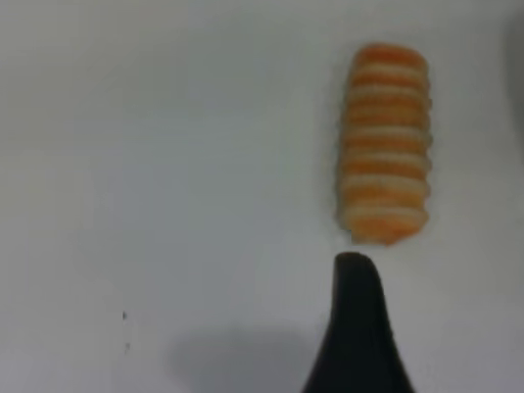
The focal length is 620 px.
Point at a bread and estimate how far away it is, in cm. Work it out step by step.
Location: (384, 143)
Opposite edges: (380, 244), (390, 44)
Size in the image = √((390 − 380)² + (244 − 44)²) = 200 px
Actual size ≈ 14.9 cm
Distance = focal length × actual size / size in the image = 620 × 14.9 / 200 = 46.2 cm
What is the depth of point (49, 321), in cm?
44.8
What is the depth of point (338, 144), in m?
0.479
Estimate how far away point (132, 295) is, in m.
0.451
